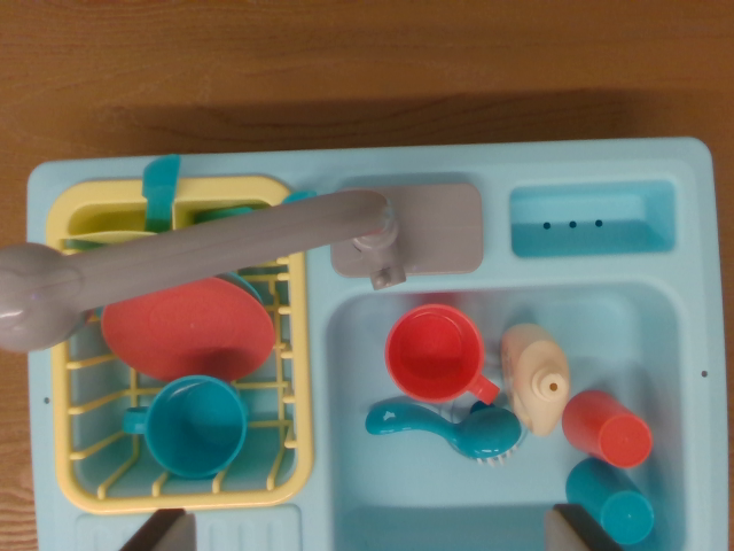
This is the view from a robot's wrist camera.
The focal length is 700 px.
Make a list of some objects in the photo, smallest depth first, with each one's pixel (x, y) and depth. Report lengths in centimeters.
- grey toy faucet: [46, 294]; 20.1 cm
- beige plastic bottle: [535, 367]; 37.3 cm
- yellow dish rack: [101, 468]; 40.9 cm
- teal cup: [606, 491]; 41.3 cm
- red cup: [594, 423]; 41.5 cm
- red plate: [215, 327]; 42.4 cm
- teal scrub brush: [489, 435]; 42.9 cm
- light blue toy sink: [609, 247]; 43.9 cm
- teal cup: [195, 426]; 44.8 cm
- red cup: [435, 352]; 45.3 cm

